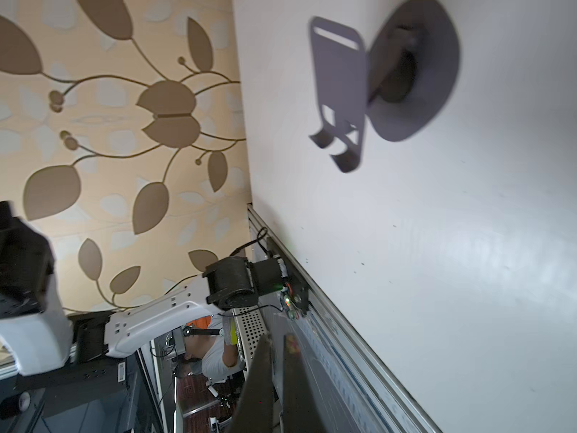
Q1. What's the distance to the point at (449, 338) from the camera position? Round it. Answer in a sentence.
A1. The camera sees the point at (449, 338) at a depth of 19 cm.

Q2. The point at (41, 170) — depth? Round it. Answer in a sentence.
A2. The camera's distance to the point at (41, 170) comes out to 54 cm.

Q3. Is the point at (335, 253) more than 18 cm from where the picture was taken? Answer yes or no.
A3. Yes.

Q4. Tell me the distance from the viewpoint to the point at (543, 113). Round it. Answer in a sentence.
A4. In camera coordinates, the point at (543, 113) has a depth of 12 cm.

